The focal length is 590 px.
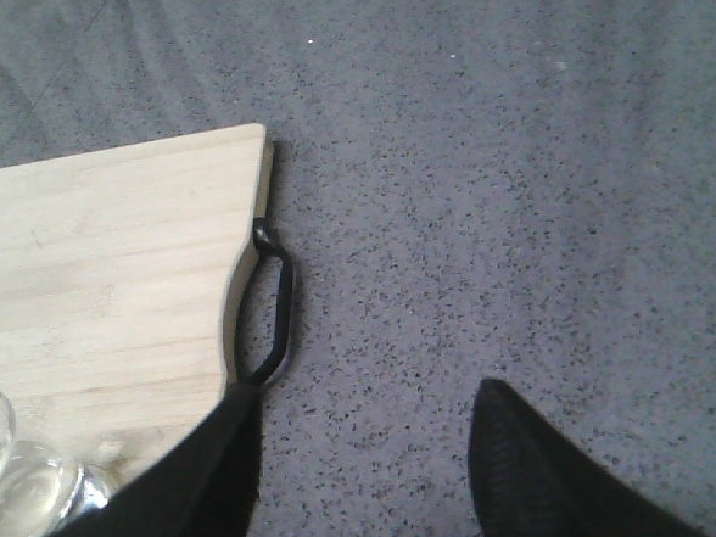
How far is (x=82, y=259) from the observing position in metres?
0.317

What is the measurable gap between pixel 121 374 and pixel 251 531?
0.293ft

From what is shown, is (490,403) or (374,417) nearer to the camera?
(490,403)

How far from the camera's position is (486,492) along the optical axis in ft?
0.350

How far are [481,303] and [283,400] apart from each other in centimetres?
9.7

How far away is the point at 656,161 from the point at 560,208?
57mm

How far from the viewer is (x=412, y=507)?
8.52 inches

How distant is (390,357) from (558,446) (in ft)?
0.561

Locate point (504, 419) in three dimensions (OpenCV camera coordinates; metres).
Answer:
(0.024, 0.024, 0.096)

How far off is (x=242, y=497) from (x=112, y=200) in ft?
0.929

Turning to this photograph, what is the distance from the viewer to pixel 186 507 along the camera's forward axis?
74 millimetres

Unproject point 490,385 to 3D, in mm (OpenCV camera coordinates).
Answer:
(25, 22, 113)

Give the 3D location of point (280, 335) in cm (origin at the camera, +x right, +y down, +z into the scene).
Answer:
(-3.4, 3.0, 26.6)

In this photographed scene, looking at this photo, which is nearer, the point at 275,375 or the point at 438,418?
the point at 438,418

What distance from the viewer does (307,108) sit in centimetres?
39.8

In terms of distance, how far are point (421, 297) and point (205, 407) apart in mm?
106

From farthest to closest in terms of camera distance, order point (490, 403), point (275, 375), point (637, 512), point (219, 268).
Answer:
point (219, 268) > point (275, 375) > point (490, 403) > point (637, 512)

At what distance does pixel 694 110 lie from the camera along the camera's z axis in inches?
12.54

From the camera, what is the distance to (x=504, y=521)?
0.097m

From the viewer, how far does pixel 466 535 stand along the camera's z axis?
0.677 ft

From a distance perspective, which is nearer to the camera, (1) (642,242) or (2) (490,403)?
(2) (490,403)

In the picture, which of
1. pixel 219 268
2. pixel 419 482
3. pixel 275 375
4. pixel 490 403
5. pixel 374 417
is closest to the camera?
pixel 490 403

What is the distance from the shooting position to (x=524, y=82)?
36.7 cm
